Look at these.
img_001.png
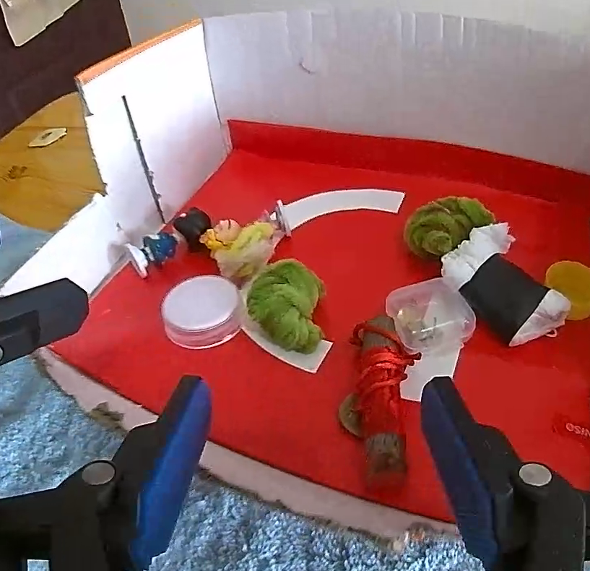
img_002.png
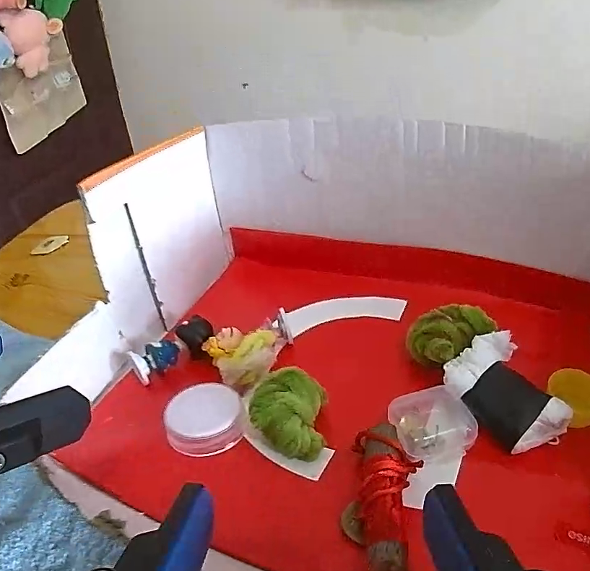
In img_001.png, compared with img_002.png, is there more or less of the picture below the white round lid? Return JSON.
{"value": "more"}
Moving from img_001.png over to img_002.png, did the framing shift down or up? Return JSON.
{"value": "up"}
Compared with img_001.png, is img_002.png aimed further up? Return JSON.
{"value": "yes"}
